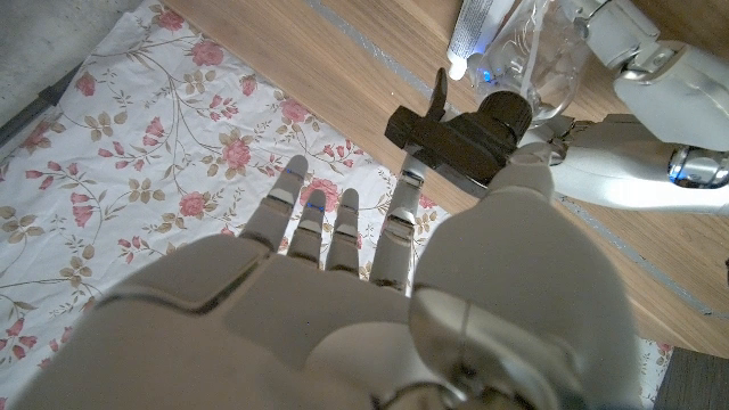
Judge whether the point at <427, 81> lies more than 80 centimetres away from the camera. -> No
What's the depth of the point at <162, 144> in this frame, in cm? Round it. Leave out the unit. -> 50
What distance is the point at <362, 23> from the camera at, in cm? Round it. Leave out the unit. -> 32
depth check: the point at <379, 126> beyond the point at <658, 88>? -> Yes
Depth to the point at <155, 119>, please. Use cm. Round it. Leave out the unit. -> 50
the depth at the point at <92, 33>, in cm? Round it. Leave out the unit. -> 50
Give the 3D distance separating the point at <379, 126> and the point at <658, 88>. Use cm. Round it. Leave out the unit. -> 39
